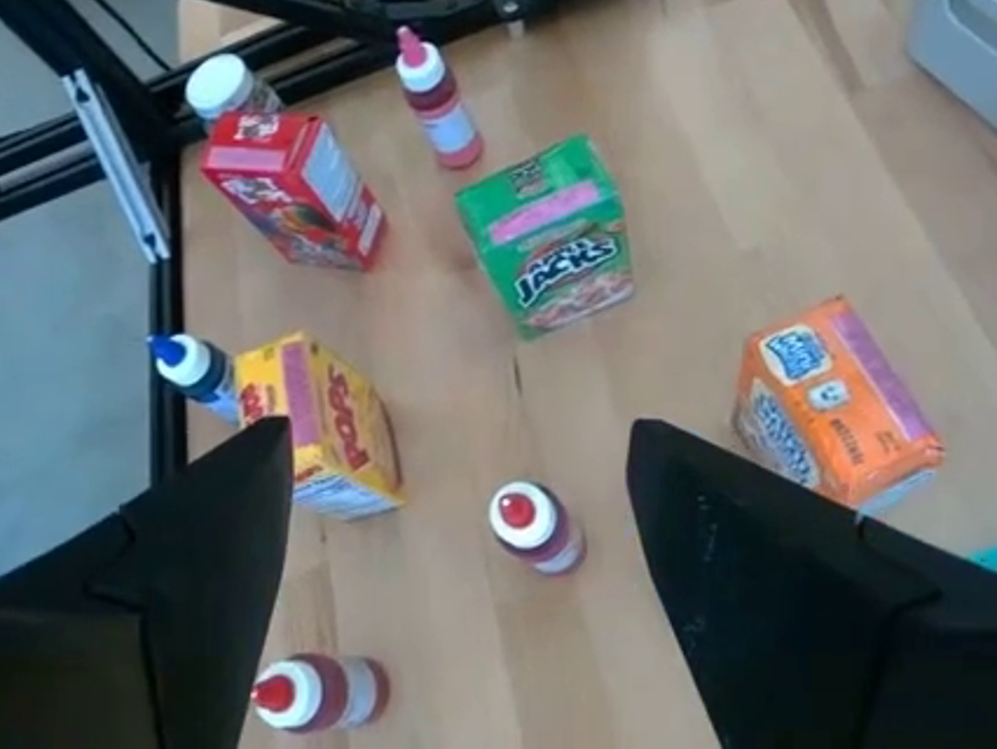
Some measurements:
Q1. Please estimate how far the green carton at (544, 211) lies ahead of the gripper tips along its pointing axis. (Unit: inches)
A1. About 10.3 inches

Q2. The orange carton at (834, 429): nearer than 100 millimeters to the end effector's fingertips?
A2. Nope

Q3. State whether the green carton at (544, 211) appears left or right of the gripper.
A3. Right

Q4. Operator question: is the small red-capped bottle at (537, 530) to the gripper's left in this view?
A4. Nope

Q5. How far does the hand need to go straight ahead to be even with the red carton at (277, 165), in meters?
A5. About 0.343 meters

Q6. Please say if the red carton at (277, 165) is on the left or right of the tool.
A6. Left

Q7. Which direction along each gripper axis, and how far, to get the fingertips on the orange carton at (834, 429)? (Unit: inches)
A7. Right 6.0 inches, then down 3.1 inches, then forward 6.0 inches

